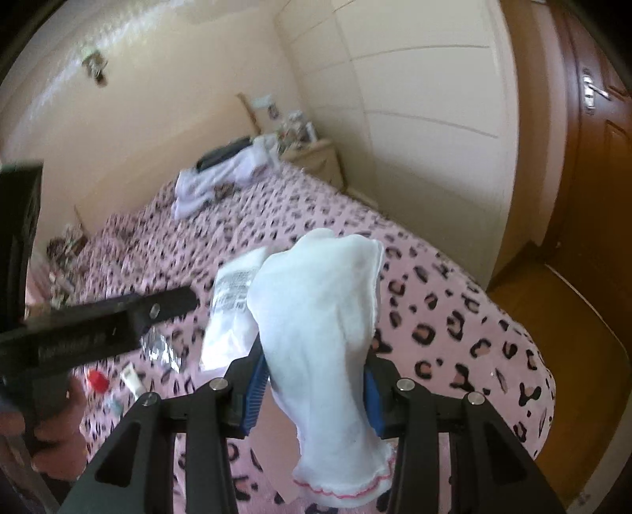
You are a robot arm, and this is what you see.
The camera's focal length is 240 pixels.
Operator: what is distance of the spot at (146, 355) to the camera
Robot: 0.443 meters
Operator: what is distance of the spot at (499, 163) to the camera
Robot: 0.533 meters
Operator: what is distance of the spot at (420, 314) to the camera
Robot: 0.346 meters
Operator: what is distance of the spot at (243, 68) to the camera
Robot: 1.275 meters
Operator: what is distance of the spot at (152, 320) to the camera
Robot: 0.107 meters
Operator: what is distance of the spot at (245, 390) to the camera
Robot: 0.077 meters
